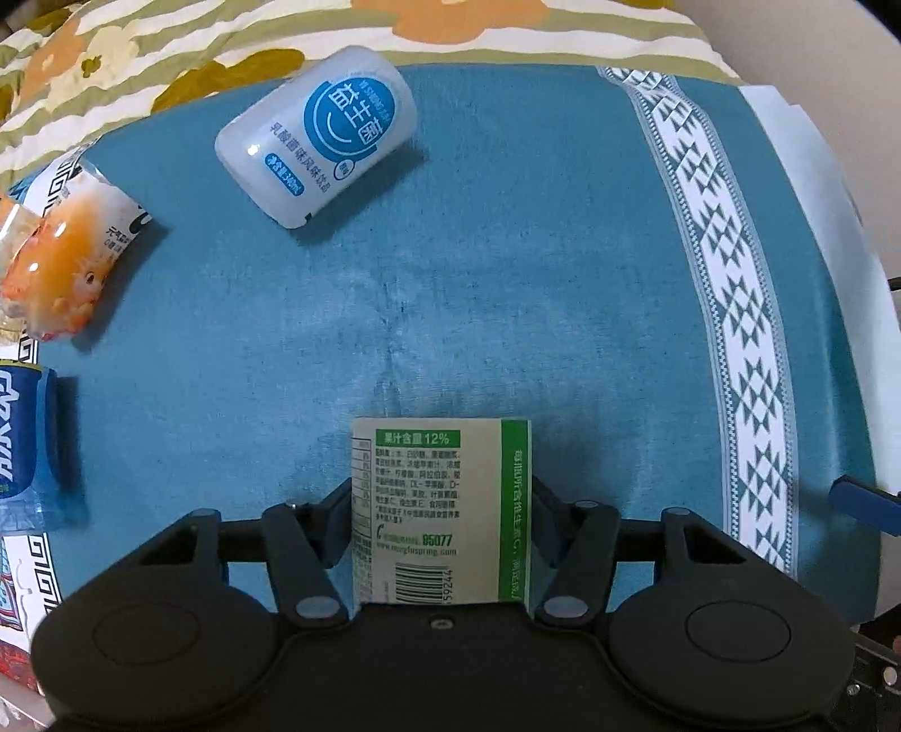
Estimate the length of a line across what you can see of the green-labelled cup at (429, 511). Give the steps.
Physical size ≈ 4.9 cm
Edges: (352, 511), (530, 511)
Apparent size = 530 − 352 = 178 px
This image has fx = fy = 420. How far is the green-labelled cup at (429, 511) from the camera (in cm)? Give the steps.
Depth = focal length × physical size / apparent size = 420 × 4.9 / 178 = 11.6 cm
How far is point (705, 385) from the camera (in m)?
0.188
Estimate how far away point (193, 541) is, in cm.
8.3
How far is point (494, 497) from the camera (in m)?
0.107
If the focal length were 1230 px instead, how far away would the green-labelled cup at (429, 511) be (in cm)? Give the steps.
Depth = focal length × physical size / apparent size = 1230 × 4.9 / 178 = 33.9 cm
